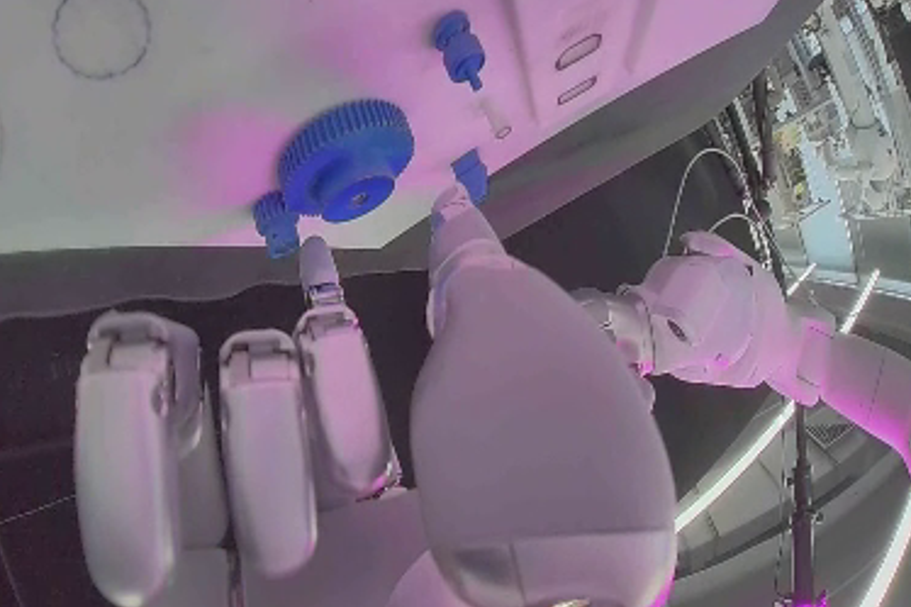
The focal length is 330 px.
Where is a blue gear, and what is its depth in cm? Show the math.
Position in the image: (349, 157)
Edge pixels: (288, 201), (405, 122)
Apparent size = √((405 - 288)² + (201 - 122)²) = 141 px
Physical size ≈ 5.5 cm
Distance from the camera = focal length · physical size / apparent size = 330 · 5.5 / 141 = 12.9 cm
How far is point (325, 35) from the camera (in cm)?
8.3
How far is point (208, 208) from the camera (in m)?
0.129
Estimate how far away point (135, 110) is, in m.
0.067
